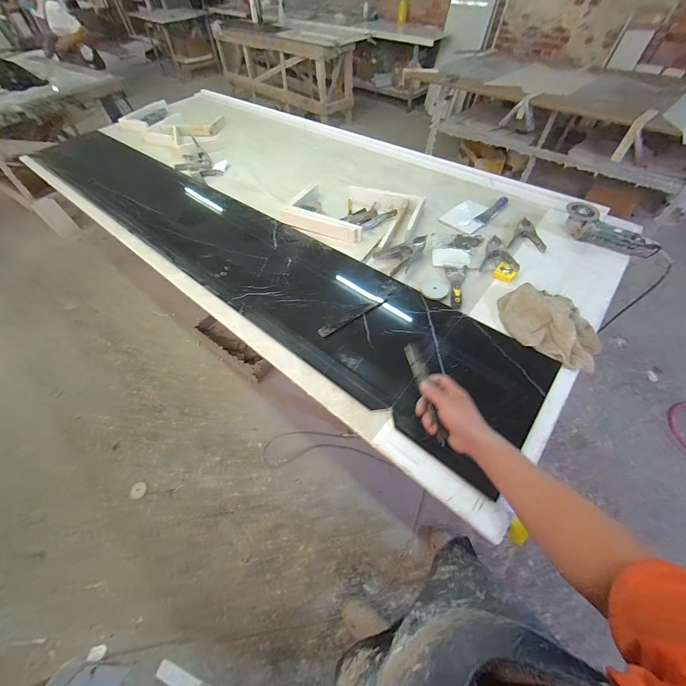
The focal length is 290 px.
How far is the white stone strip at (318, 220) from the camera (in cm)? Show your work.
Endpoints: (302, 191), (357, 242)
Actual size ≈ 27.6 cm
Size in pixels = √((357 - 302)² + (242 - 191)²) = 75 px
Depth = focal length · actual size / size in pixels = 290 · 27.6 / 75 = 106.7 cm
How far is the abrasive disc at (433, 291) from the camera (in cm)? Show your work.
Endpoints: (420, 290), (449, 290)
Actual size ≈ 8.5 cm
Size in pixels = 449 - 420 = 29 px
Depth = focal length · actual size / size in pixels = 290 · 8.5 / 29 = 85.0 cm
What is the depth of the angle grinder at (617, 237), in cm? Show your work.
Endpoints: (567, 203), (654, 255)
Actual size ≈ 32.2 cm
Size in pixels = √((654 - 567)² + (255 - 203)²) = 101 px
Depth = focal length · actual size / size in pixels = 290 · 32.2 / 101 = 92.5 cm
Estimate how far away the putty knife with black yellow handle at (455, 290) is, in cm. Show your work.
Endpoints: (455, 266), (454, 309)
Actual size ≈ 12.9 cm
Size in pixels = √((455 - 454)² + (309 - 266)²) = 43 px
Depth = focal length · actual size / size in pixels = 290 · 12.9 / 43 = 87.0 cm
